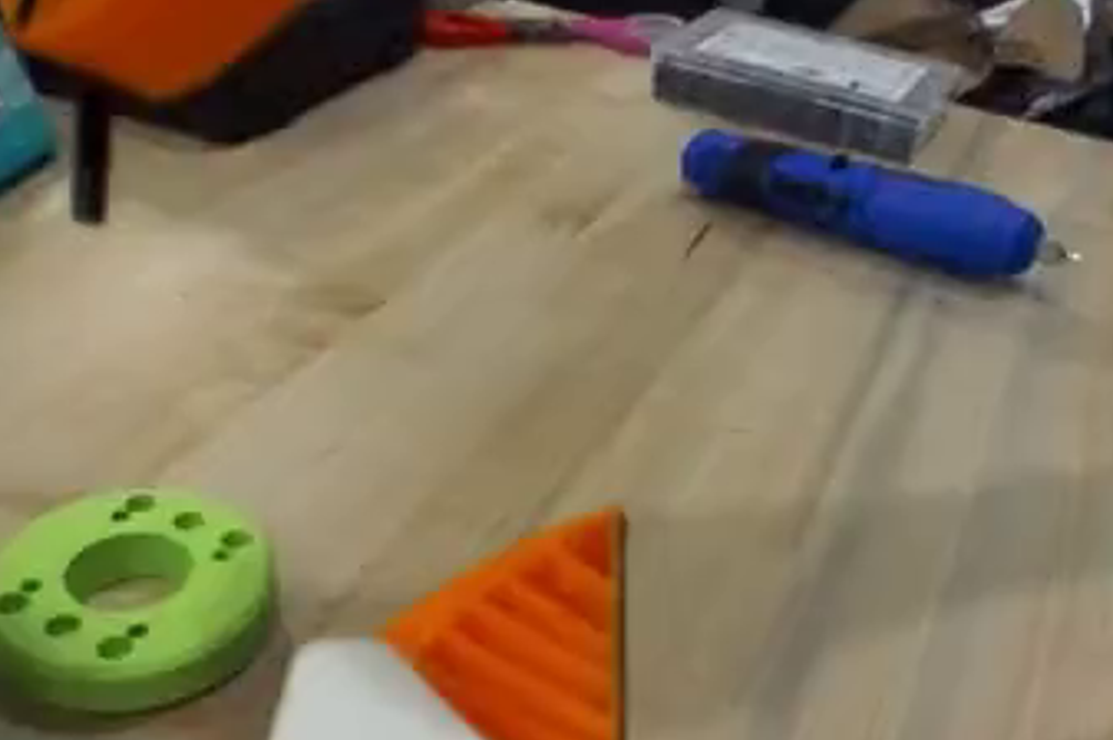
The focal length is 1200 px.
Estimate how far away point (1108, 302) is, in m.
0.65
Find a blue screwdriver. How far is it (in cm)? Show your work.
Location: (942, 222)
Opposite edges: (689, 143), (1061, 260)
Apparent size = sqrt((1061 - 689)^2 + (260 - 143)^2) = 390 px
Real size: about 22.3 cm
Distance from the camera = focal length * real size / apparent size = 1200 * 22.3 / 390 = 68.6 cm
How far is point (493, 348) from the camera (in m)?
0.55
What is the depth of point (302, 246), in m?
0.61
